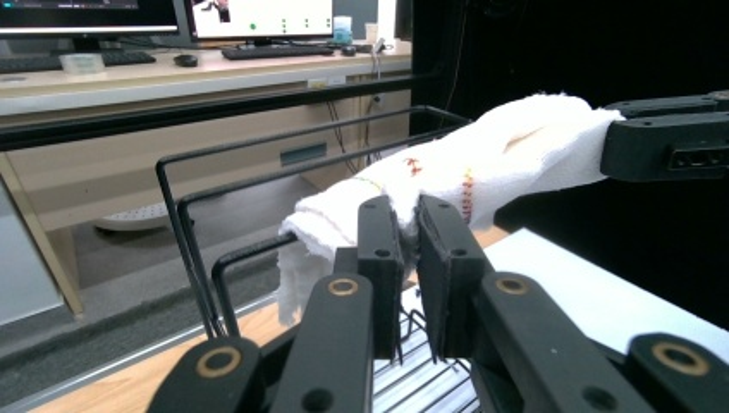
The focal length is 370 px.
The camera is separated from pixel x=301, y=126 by 148 cm.
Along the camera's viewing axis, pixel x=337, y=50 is 161 cm out.
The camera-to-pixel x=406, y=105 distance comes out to 169 cm.
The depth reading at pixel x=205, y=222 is 175 cm.
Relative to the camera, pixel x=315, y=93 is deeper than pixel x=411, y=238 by 98 cm.
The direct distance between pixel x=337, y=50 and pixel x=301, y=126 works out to 40 cm.
